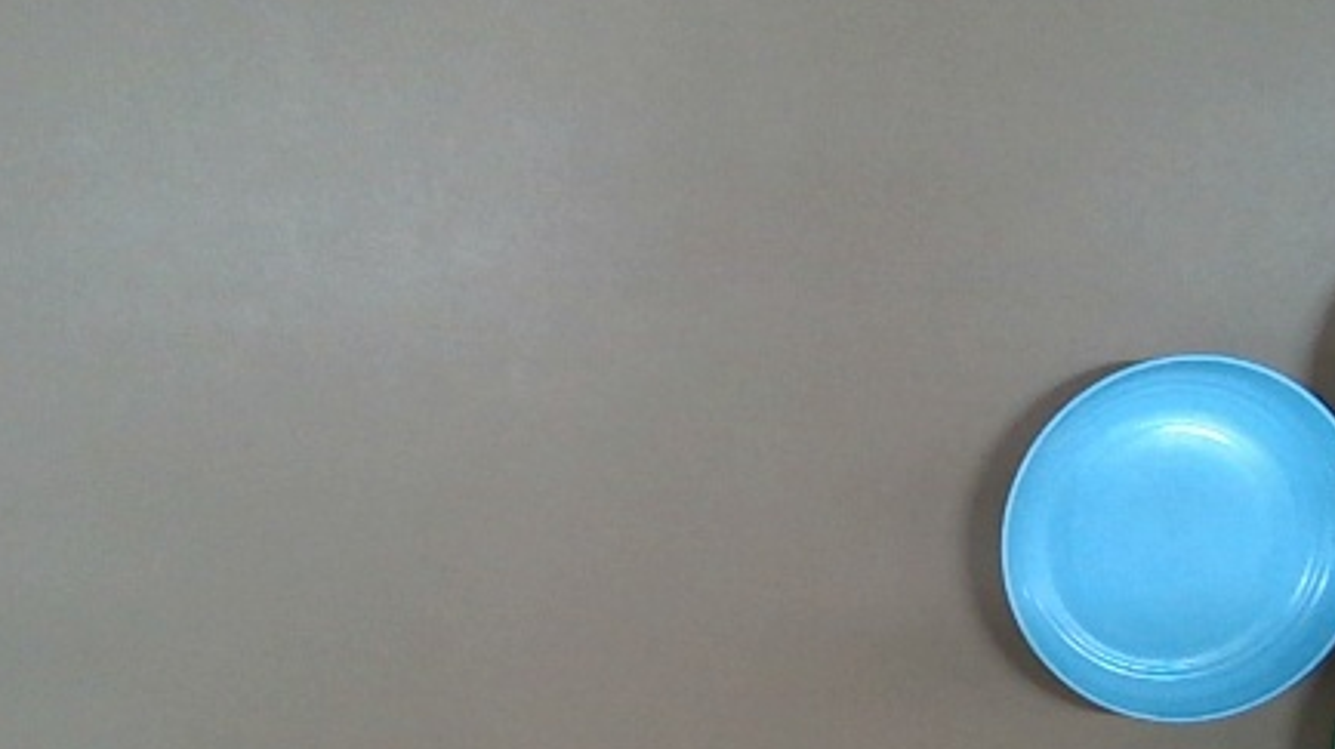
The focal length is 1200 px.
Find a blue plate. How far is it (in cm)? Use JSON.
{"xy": [1191, 503], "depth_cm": 64.7}
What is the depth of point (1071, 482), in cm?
64.6
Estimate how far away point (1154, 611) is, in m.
0.65
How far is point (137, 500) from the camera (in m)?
0.66
